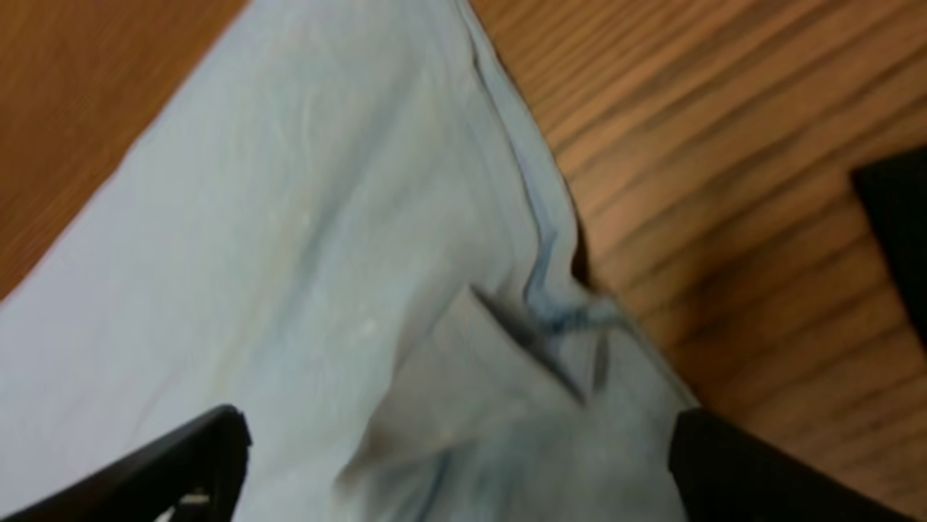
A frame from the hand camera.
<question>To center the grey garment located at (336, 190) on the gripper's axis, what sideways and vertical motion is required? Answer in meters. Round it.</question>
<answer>left 0.04 m / up 0.03 m</answer>
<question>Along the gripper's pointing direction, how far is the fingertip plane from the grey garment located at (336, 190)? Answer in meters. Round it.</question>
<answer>0.08 m</answer>
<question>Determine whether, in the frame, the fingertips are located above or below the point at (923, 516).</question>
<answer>above</answer>
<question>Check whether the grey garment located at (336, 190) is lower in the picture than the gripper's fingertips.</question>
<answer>no</answer>
